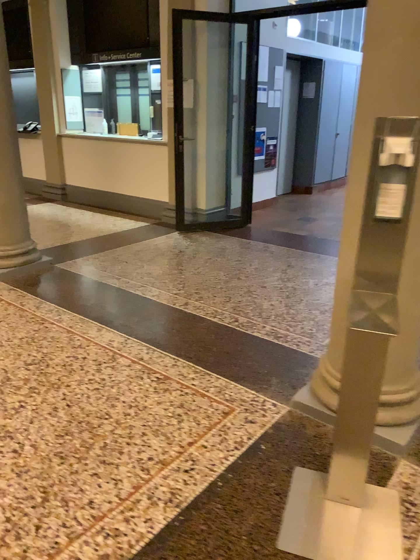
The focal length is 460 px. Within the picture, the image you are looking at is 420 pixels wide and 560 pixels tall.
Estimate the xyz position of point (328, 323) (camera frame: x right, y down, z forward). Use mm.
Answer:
(774, 324, 3021)

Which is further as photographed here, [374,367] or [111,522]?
[111,522]

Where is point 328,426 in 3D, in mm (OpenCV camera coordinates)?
(538, 690, 2100)

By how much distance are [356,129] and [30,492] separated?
187cm

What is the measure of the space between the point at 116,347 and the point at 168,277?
4.05ft

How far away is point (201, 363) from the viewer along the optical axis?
2629 mm

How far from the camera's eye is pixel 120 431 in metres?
2.06

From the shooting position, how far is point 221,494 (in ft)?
5.69

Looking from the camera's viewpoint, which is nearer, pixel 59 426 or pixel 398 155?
pixel 398 155

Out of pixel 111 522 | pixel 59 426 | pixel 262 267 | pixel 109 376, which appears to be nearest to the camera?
pixel 111 522

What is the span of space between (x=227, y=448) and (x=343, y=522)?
0.54 meters

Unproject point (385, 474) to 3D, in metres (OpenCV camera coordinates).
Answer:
(0.71, 0.81, 1.86)

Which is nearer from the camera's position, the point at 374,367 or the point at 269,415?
the point at 374,367

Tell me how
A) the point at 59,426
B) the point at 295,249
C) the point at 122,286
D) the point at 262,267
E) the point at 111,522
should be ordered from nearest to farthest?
the point at 111,522 < the point at 59,426 < the point at 122,286 < the point at 262,267 < the point at 295,249

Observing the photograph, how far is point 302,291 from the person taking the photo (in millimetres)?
3658

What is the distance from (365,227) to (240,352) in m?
1.51

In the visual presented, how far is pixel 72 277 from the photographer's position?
3887 mm

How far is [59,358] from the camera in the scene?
2.65 meters

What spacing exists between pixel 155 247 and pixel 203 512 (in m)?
3.37

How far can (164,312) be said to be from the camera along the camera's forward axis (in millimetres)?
3266

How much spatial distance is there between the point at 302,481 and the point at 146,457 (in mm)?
629

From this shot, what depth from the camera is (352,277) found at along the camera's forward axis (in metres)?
1.52

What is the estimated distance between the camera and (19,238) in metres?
4.04
